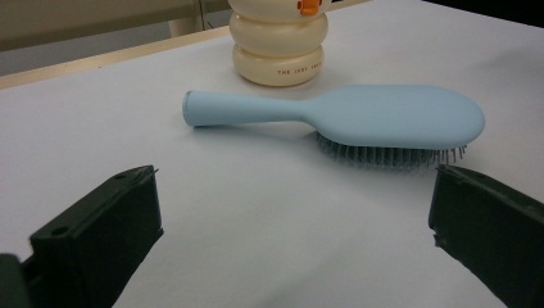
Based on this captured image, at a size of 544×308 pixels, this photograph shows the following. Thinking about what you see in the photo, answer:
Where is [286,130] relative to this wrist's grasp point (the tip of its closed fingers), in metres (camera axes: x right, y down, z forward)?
(0.003, -0.029, 0.132)

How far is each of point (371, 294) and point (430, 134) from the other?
0.112 m

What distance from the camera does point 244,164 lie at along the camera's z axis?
0.212 m

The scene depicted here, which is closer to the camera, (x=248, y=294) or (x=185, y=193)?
(x=248, y=294)

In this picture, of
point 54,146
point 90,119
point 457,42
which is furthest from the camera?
point 457,42

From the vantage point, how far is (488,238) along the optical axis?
0.067 m

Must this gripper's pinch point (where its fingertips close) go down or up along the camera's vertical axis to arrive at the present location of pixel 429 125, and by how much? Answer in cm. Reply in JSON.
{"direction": "up", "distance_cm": 2.7}

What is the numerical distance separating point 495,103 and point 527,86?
68 millimetres

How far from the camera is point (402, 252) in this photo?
0.161 meters

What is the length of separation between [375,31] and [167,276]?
450mm

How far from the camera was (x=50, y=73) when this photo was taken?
0.369 m

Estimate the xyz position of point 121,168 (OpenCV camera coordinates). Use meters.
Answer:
(-0.112, 0.011, 0.205)

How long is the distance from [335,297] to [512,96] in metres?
0.305

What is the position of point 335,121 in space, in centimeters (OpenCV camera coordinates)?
(4.5, -2.4, 19.9)

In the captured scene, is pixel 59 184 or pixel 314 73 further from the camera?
pixel 314 73

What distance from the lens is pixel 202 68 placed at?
33.3 centimetres

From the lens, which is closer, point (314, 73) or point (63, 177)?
point (63, 177)

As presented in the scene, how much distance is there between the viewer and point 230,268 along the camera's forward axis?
0.497 feet

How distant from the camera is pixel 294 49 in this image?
10.46 inches

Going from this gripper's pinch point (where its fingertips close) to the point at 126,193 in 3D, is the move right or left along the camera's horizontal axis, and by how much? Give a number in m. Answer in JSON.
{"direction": "left", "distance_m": 0.047}

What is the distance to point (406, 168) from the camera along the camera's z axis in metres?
0.213

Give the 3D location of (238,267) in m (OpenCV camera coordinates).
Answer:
(-0.019, 0.062, 0.152)

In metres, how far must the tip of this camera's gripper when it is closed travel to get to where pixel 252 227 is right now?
0.072

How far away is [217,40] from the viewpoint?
40.2 cm

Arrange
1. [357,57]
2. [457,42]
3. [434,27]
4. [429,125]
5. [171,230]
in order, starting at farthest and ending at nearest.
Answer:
[434,27] > [457,42] > [357,57] > [429,125] > [171,230]

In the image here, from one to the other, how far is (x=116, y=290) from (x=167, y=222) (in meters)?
0.109

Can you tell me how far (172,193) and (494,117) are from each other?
30.0 cm
